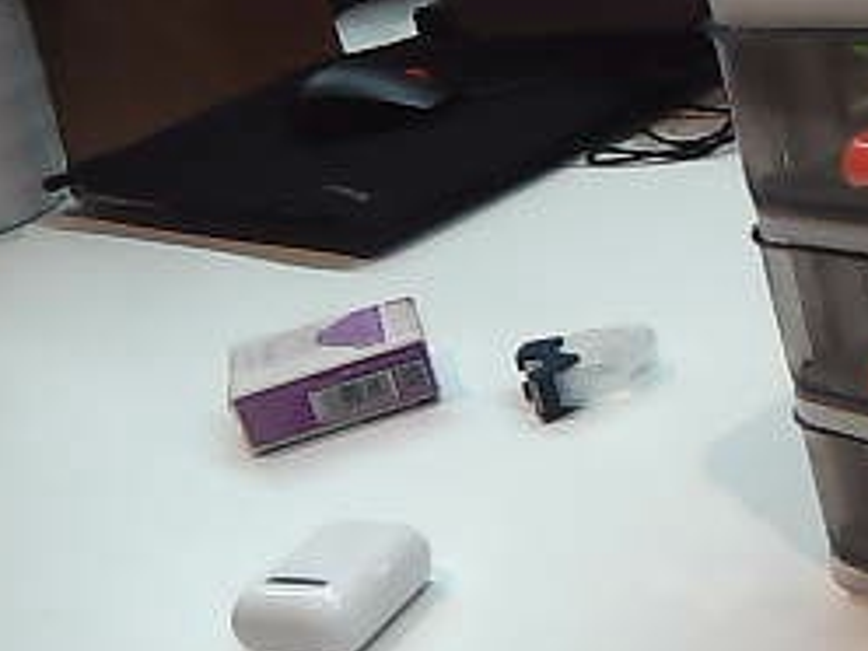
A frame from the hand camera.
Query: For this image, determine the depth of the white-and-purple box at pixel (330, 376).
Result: Maybe 58.4 cm.
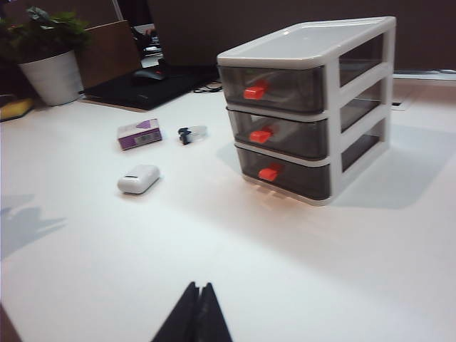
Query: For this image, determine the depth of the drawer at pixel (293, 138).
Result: Maybe 32.8 cm.
